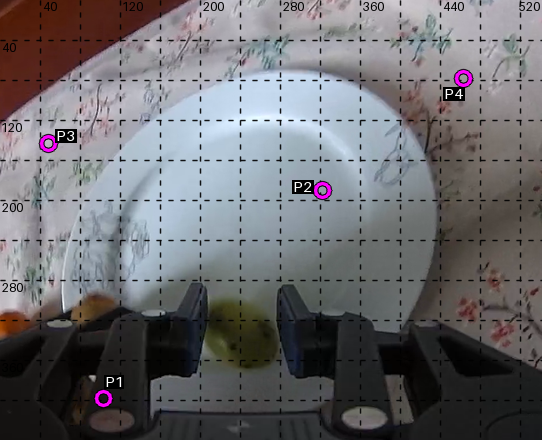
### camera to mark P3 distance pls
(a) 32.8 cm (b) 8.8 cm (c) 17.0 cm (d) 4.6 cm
(a) 32.8 cm

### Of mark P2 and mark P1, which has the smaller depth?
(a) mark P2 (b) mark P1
(b) mark P1

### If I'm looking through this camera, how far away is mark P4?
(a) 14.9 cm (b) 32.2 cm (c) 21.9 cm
(c) 21.9 cm

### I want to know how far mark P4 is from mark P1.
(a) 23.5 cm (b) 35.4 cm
(a) 23.5 cm

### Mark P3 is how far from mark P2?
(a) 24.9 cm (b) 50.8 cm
(a) 24.9 cm

